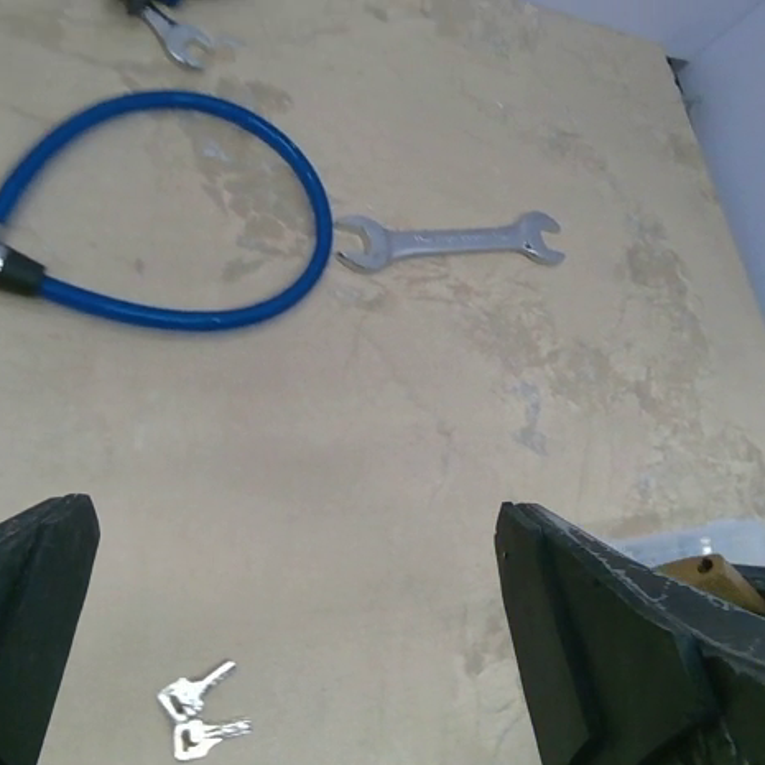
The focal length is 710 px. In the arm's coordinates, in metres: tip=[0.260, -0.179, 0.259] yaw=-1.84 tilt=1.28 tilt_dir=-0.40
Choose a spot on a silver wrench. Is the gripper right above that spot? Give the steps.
Silver wrench: pixel (390, 245)
Where the gripper would land: (102, 624)
Error right in the image: about 0.166 m
Error up in the image: about 0.270 m
Image right, in the arm's axes = (cos(yaw), sin(yaw)) = (cos(-1.84), sin(-1.84)) = (-0.266, -0.964)
Image up, in the arm's axes = (-sin(yaw), cos(yaw)) = (0.964, -0.266)
Move = error right * image right + error up * image up = 0.166 * (-0.266, -0.964) + 0.270 * (0.964, -0.266) = (0.216, -0.232) m
Goal = tip + move = (0.260, -0.179) + (0.216, -0.232) = (0.476, -0.411) m
Distance to move = sqrt(0.216^2 + (-0.232)^2) = 0.317 m
Lined up (within 0.02 m)? 0.317 >= 0.02, so no
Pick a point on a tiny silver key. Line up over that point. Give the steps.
Tiny silver key: pixel (196, 734)
Where the gripper would land: (102, 624)
Error right in the image: about 0.053 m
Error up in the image: about -0.052 m
Image right, in the arm's axes = (cos(yaw), sin(yaw)) = (cos(-1.84), sin(-1.84)) = (-0.266, -0.964)
Image up, in the arm's axes = (-sin(yaw), cos(yaw)) = (0.964, -0.266)
Move = error right * image right + error up * image up = 0.053 * (-0.266, -0.964) + (-0.052) * (0.964, -0.266) = (-0.064, -0.037) m
Goal = tip + move = (0.260, -0.179) + (-0.064, -0.037) = (0.196, -0.216) m
Distance to move = sqrt((-0.064)^2 + (-0.037)^2) = 0.074 m
Already lined up (within 0.02 m)? 0.074 >= 0.02, so no
